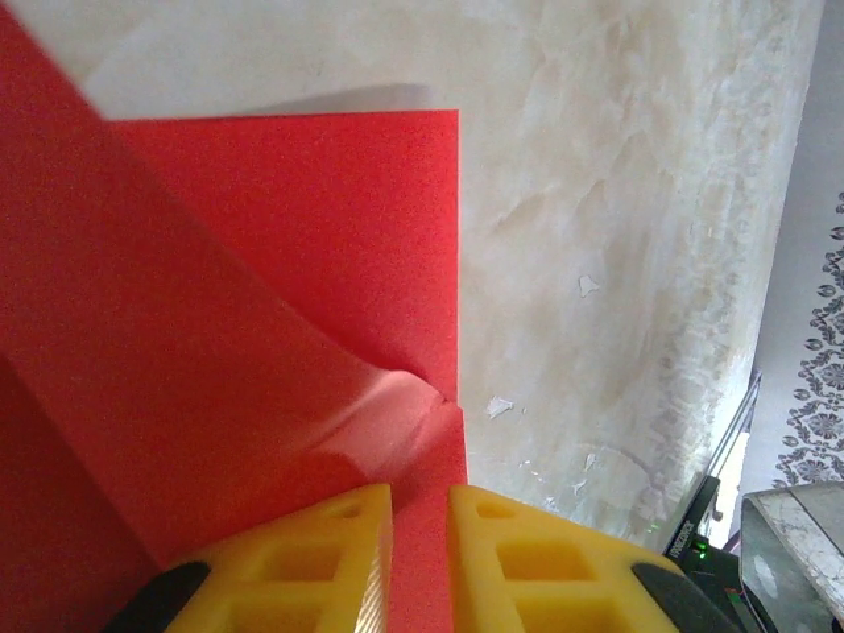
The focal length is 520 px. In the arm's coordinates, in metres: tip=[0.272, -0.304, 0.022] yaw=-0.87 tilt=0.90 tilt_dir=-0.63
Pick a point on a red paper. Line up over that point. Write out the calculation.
Red paper: at (264, 330)
Going straight down, the gripper lands at: (393, 497)
Offset right in the picture ≈ -0.024 m
Offset up in the picture ≈ 0.038 m
Picture right, in the arm's axes = (cos(yaw), sin(yaw)) = (cos(-0.87), sin(-0.87)) = (0.645, -0.764)
Picture up, in the arm's axes = (-sin(yaw), cos(yaw)) = (0.764, 0.645)
Move = offset right · picture right + offset up · picture up = -0.024 · (0.645, -0.764) + 0.038 · (0.764, 0.645) = (0.014, 0.043) m
Goal = tip + move = (0.272, -0.304) + (0.014, 0.043) = (0.286, -0.261) m
Distance to move = √(0.014² + 0.043²) = 0.045 m
Lined up before the move (within 0.02 m)? 0.045 ≥ 0.02, so no
